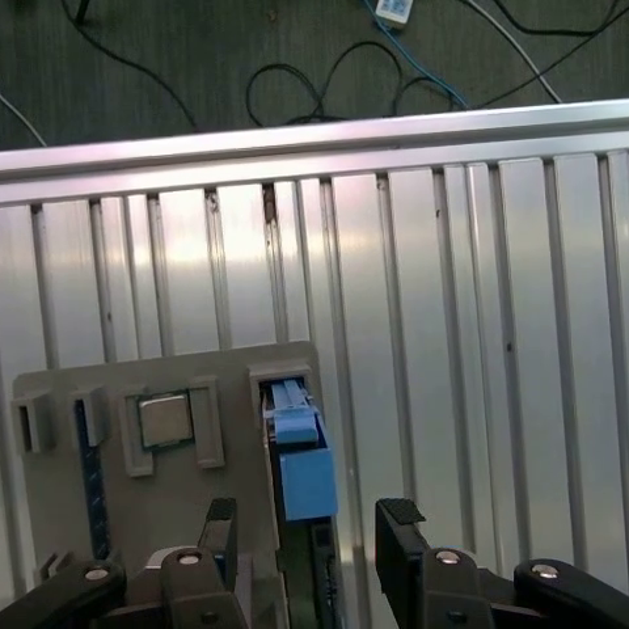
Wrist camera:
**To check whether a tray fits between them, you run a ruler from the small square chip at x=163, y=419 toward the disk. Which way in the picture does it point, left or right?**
right

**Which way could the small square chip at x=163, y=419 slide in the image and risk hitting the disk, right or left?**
right

